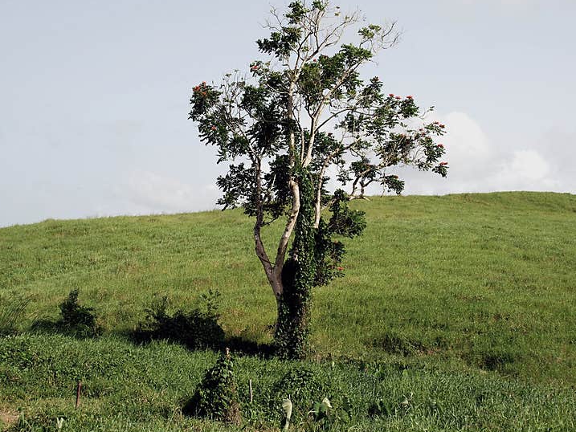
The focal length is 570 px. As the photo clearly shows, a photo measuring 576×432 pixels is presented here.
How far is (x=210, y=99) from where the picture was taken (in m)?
19.4

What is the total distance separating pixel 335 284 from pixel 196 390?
17447 millimetres

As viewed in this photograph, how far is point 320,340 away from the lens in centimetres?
2117

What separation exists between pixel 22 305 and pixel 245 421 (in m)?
18.1

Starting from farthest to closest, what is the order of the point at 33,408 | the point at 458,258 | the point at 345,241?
the point at 345,241, the point at 458,258, the point at 33,408

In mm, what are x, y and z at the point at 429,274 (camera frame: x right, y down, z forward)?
(7202, 2972, 28996)

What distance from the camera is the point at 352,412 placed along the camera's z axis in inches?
430

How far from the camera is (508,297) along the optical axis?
25.3 metres

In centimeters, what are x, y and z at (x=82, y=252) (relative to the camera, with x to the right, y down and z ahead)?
(-1419, 252, 3879)

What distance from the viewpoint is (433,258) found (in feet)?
106

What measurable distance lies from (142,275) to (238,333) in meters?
11.2

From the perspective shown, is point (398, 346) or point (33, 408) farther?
point (398, 346)

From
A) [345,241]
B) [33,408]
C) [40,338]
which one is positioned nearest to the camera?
[33,408]

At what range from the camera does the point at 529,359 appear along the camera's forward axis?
19.2 meters

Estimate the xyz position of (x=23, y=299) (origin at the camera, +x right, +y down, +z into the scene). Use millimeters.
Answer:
(-13114, 4124, 27782)

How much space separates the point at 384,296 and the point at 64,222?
31.8 meters

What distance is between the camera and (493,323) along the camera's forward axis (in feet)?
73.5

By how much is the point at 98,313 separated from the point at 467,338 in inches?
600

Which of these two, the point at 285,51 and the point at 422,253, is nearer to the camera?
the point at 285,51

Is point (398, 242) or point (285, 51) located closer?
point (285, 51)

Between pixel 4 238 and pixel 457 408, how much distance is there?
132 feet

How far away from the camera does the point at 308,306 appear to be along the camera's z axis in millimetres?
18668

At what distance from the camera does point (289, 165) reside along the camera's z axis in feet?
62.7
